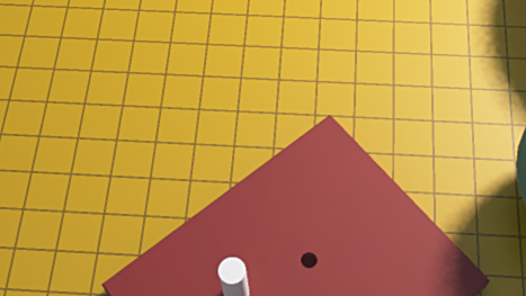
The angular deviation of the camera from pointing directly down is 26 deg.
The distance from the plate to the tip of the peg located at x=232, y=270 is 1 in.
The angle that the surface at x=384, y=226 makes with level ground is 0 deg.
